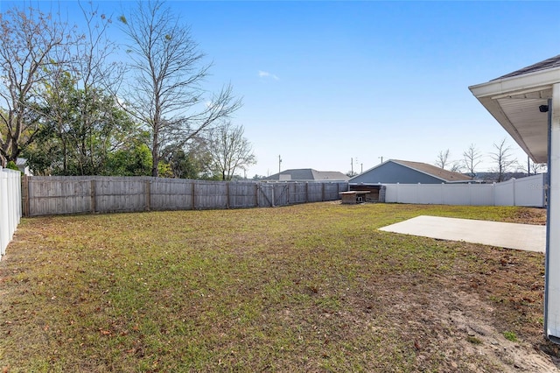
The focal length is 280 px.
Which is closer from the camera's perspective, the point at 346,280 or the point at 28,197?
the point at 346,280

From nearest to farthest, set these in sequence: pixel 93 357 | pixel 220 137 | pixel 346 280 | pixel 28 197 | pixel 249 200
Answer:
1. pixel 93 357
2. pixel 346 280
3. pixel 28 197
4. pixel 249 200
5. pixel 220 137

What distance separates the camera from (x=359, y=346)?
2441mm

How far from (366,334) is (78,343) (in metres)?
2.63

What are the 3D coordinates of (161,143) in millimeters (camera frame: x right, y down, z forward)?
(-7497, -2739, 17516)

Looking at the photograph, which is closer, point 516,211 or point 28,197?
point 28,197

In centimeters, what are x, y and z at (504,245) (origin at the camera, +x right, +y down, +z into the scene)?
(485, 128, 598)

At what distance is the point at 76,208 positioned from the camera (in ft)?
36.4

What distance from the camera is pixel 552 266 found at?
2.42m

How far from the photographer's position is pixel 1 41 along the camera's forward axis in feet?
37.3

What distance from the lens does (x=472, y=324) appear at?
284 centimetres

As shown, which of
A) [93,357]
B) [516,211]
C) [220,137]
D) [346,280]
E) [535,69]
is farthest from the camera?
[220,137]

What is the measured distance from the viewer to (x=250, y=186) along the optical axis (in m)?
16.3

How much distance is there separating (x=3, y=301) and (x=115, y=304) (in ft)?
4.30

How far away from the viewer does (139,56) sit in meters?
16.0

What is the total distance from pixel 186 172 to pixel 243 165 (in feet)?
29.4

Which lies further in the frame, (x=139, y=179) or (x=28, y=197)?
(x=139, y=179)

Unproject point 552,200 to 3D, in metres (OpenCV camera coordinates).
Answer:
(2.39, 0.13, 2.43)

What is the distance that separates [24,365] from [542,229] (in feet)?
36.3

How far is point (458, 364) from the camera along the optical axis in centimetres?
220

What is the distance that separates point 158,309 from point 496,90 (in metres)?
4.12

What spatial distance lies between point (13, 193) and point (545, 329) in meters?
10.4

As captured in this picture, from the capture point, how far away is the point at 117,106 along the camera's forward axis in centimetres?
1631
